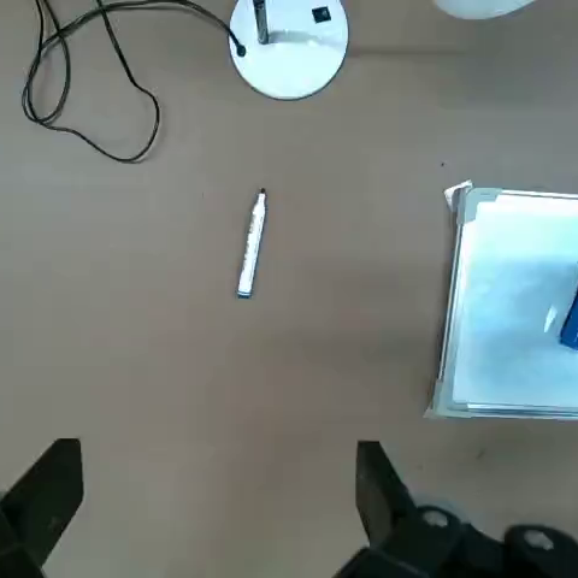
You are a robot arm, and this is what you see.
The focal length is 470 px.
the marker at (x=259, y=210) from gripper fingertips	44.5 centimetres
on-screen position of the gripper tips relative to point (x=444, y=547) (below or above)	above
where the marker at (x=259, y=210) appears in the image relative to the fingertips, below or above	above
